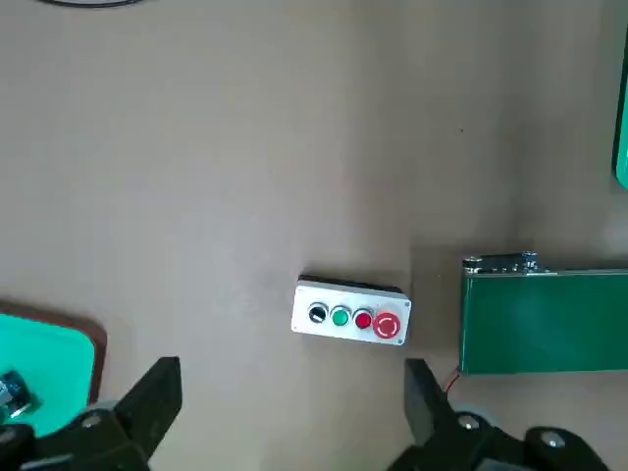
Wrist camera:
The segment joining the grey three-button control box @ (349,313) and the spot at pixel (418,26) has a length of 43.6 centimeters.
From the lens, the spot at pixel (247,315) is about 62.6 centimeters away.
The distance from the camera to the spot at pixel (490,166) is 59.2 centimeters.
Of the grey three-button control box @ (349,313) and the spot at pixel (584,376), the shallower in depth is the grey three-button control box @ (349,313).
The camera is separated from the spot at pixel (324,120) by 57.9 centimeters.
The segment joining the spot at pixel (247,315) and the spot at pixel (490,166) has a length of 45.4 centimeters.
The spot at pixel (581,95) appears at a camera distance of 57.6 centimeters.
